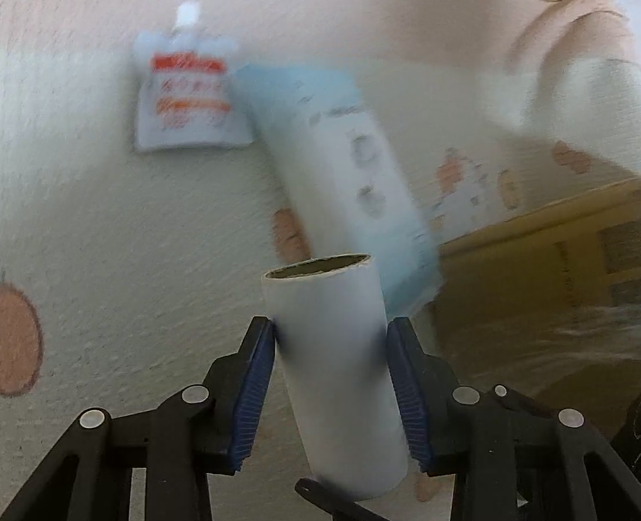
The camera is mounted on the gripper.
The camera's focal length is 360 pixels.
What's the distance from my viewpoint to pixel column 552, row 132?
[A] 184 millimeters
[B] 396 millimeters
B
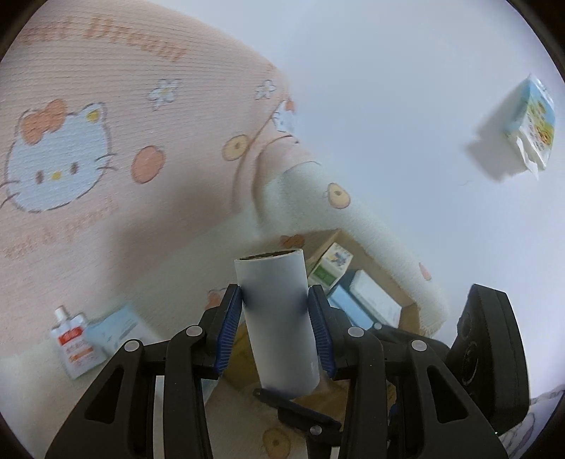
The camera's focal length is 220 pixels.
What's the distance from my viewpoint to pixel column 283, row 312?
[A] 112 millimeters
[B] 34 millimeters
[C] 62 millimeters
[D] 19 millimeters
A
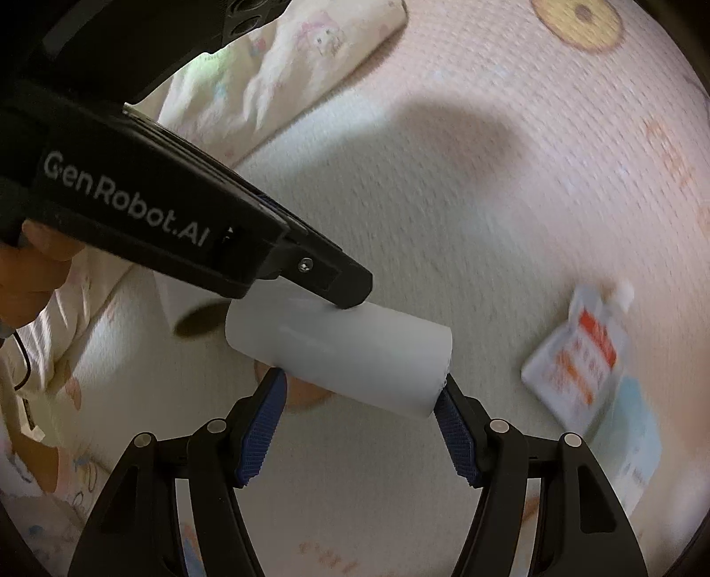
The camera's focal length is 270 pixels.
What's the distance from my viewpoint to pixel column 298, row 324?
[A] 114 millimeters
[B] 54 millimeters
A
